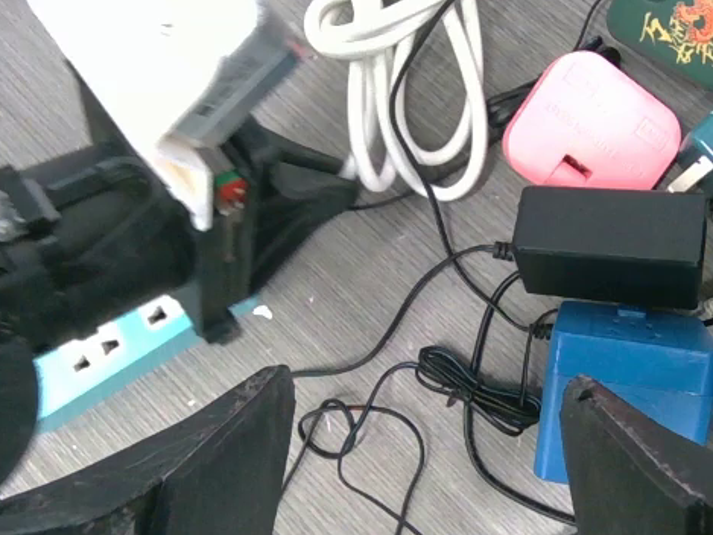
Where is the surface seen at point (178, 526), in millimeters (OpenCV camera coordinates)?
(-23, 34, 86)

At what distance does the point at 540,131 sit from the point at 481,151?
0.114 feet

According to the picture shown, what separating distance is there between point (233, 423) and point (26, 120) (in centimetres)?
35.0

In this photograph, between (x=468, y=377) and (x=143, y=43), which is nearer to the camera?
(x=143, y=43)

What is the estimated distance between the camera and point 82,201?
0.709ft

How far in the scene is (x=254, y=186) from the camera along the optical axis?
216 mm

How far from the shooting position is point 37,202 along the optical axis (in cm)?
20.9

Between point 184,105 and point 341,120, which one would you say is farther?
point 341,120

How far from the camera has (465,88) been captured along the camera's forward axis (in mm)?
299

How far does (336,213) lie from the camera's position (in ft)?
1.036

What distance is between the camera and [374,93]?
312 millimetres

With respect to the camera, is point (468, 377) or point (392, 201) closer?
point (468, 377)

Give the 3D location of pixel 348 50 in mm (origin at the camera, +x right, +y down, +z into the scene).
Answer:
(-2, -96, 300)

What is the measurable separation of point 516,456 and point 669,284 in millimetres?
110

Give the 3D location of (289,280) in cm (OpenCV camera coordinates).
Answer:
(-3.2, 0.7, 33.8)

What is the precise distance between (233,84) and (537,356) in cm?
18.8

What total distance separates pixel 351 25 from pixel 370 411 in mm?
177

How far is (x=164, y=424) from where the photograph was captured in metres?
0.358

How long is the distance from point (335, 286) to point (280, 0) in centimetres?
14.9

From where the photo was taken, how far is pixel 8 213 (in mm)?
207

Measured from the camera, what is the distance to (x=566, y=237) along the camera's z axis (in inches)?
9.38

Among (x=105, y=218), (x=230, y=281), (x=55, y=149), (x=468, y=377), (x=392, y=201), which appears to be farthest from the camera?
(x=55, y=149)

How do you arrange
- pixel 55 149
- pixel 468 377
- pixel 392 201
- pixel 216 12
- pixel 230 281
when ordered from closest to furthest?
1. pixel 216 12
2. pixel 230 281
3. pixel 468 377
4. pixel 392 201
5. pixel 55 149
